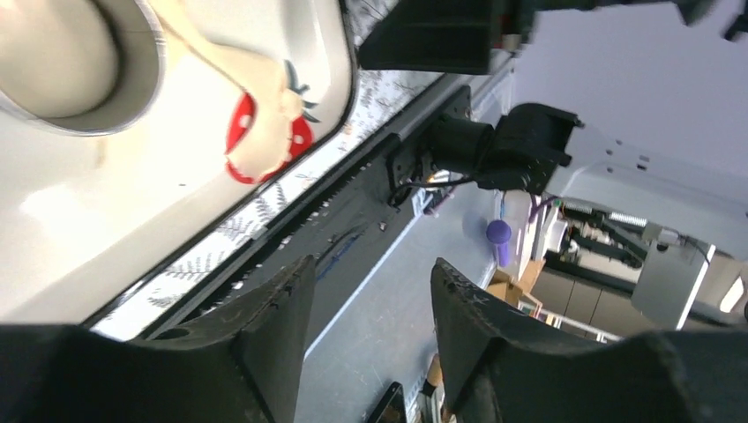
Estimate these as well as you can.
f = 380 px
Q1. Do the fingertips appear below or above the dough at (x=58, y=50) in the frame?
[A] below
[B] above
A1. [A] below

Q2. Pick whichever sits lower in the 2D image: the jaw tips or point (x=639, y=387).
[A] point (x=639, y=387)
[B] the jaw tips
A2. [A] point (x=639, y=387)

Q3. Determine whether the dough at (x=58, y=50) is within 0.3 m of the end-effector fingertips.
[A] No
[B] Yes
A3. [B] Yes

